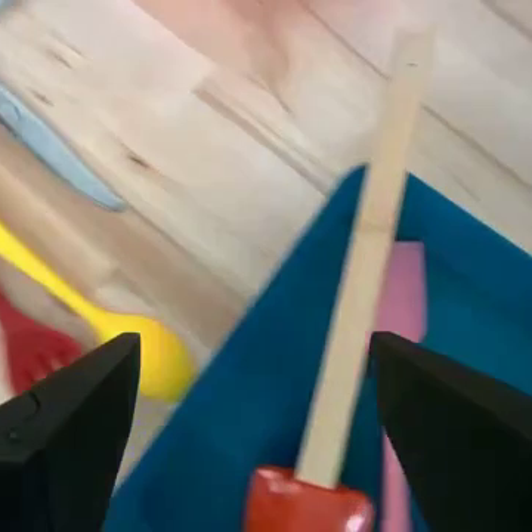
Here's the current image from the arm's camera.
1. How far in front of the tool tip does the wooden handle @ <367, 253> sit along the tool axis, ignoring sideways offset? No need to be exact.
10 cm.
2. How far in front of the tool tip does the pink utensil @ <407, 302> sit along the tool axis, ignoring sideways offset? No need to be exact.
14 cm.
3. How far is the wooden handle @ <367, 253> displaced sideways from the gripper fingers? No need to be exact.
6 cm right.
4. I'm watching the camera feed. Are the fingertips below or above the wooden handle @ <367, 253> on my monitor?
Below.
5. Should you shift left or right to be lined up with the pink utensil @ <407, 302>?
Right.
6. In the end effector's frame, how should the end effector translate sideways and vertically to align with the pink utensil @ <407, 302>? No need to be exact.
10 cm right / 5 cm down.
